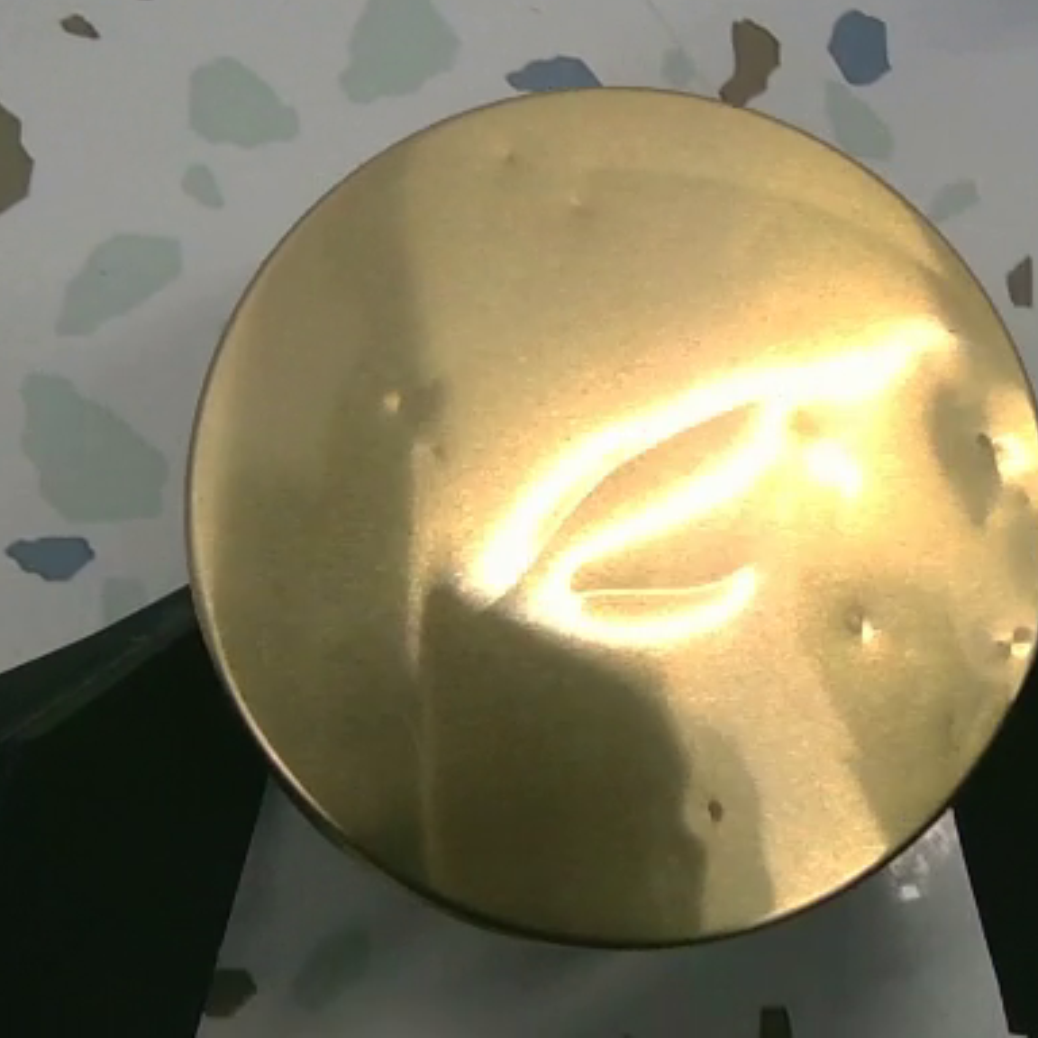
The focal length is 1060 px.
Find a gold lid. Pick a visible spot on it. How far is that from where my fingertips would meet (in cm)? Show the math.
Where the fingertips would meet: pixel (605, 572), depth ≈ 14.8 cm
Gold lid: pixel (620, 468), depth ≈ 9.4 cm
Ahead = object depth − fingertip depth = 9.4 − 14.8 = -5.4 cm
Right of the fingertips ≈ 0.4 cm
Down from the fingertips ≈ -1.8 cm
Distance = √(ahead² + right² + down²) = √((-5.4)² + 0.4² + (-1.8)²) = 5.7 cm
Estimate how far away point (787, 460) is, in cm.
9.6
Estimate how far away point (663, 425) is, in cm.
9.6
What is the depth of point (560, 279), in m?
0.10
